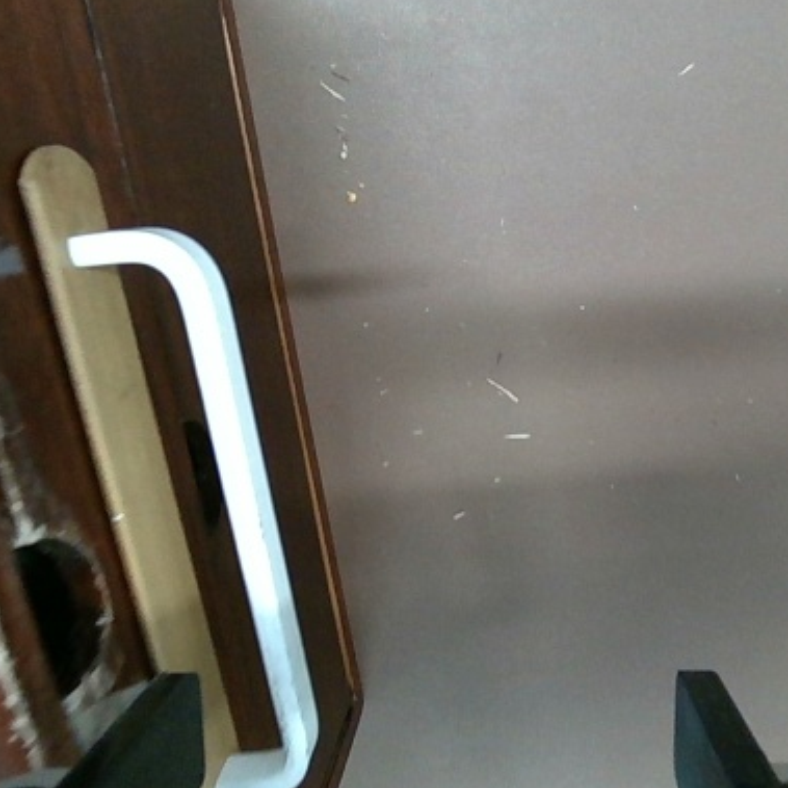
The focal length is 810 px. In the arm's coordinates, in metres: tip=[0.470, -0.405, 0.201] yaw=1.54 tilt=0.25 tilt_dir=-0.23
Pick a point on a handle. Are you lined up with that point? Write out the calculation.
Handle: at (267, 774)
Spot straight below the gripper: (493, 383)
Error right in the picture ~ -0.057 m
Error up in the picture ~ -0.064 m
Picture right, in the arm's axes = (cos(yaw), sin(yaw)) = (cos(1.54), sin(1.54)) = (0.031, 1.000)
Picture up, in the arm's axes = (-sin(yaw), cos(yaw)) = (-1.000, 0.031)
Move = error right * picture right + error up * picture up = -0.057 * (0.031, 1.000) + (-0.064) * (-1.000, 0.031) = (0.062, -0.059) m
Target = tip + move = (0.470, -0.405) + (0.062, -0.059) = (0.532, -0.464) m
Distance to move = sqrt(0.062**2 + (-0.059)**2) = 0.086 m
Lined up (within 0.02 m)? 0.086 >= 0.02, so no
